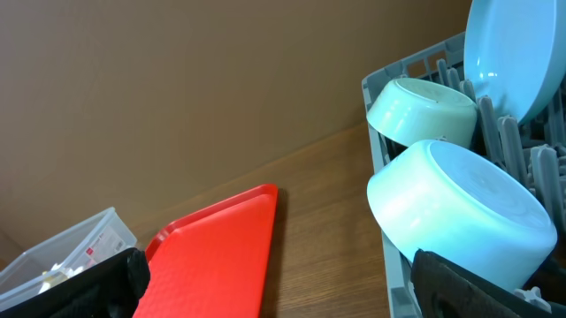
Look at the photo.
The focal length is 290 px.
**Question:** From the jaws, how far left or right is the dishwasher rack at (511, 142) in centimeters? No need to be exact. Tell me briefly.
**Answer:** About 20 cm right, I think.

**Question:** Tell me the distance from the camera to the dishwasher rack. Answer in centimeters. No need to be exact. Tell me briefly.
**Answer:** Roughly 24 cm.

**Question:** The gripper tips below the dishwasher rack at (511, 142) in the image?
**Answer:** Yes.

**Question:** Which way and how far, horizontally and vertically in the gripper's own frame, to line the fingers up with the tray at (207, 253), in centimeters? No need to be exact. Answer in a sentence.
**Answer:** It's 12 cm left and 27 cm down.

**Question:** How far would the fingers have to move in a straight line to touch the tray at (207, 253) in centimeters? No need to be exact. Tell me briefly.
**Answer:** 42 cm.

